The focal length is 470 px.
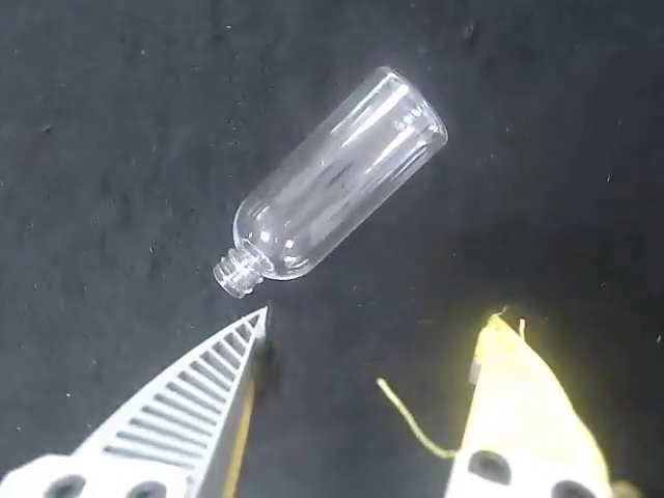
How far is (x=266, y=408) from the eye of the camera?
232mm

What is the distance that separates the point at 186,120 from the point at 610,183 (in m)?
0.199

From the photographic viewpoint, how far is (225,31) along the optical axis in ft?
0.762

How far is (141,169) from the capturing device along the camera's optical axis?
9.51 inches

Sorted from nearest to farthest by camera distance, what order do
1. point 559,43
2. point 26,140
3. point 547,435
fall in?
1. point 547,435
2. point 559,43
3. point 26,140

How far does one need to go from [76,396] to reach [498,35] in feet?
0.898

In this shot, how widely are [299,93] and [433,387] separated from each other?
15.1 cm

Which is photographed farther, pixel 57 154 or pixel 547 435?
pixel 57 154

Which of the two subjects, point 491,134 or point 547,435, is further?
point 491,134

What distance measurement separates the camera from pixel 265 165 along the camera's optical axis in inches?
8.94

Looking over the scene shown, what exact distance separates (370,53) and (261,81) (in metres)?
0.053

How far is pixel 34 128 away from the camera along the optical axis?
0.826 feet

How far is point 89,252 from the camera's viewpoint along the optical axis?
0.246 meters

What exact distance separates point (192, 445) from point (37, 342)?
21.4 cm

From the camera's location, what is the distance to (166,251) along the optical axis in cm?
23.9

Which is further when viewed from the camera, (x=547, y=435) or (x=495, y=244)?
(x=495, y=244)

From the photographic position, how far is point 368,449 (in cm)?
22.5

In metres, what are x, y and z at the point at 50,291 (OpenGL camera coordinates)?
(-0.143, -0.025, -0.251)

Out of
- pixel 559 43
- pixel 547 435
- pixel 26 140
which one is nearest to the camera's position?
pixel 547 435

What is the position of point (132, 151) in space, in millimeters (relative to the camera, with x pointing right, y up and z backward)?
(-97, 47, -242)

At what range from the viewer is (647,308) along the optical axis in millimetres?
204

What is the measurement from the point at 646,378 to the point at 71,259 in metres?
0.280

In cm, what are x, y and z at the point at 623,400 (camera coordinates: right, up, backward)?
(13.2, -6.9, -20.7)
